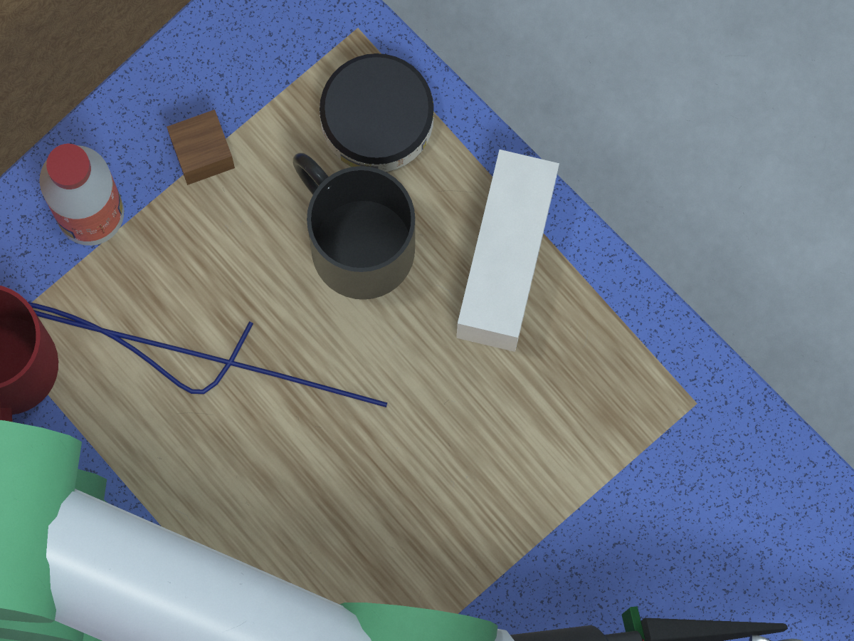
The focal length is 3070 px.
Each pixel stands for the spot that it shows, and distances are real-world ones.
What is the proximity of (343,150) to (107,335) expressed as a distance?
222 mm

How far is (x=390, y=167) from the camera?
90.25 inches

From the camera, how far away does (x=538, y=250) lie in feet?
7.338

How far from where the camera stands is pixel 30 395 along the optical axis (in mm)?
2231

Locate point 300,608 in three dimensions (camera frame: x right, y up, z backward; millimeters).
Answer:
(-80, -182, -1945)

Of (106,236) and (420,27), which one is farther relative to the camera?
(420,27)

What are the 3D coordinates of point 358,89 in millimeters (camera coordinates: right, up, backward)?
(-51, 172, -2283)

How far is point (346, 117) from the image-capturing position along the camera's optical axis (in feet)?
7.476

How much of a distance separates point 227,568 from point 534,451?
39.2cm

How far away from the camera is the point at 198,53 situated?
2324mm

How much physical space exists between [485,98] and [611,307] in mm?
722

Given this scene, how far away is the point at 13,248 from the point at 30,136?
582mm

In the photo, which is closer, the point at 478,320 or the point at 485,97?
the point at 478,320

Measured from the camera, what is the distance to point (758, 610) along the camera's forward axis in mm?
2248

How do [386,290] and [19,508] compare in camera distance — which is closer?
[19,508]

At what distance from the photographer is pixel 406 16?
2.992 metres

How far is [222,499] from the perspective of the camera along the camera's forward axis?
7.417 feet
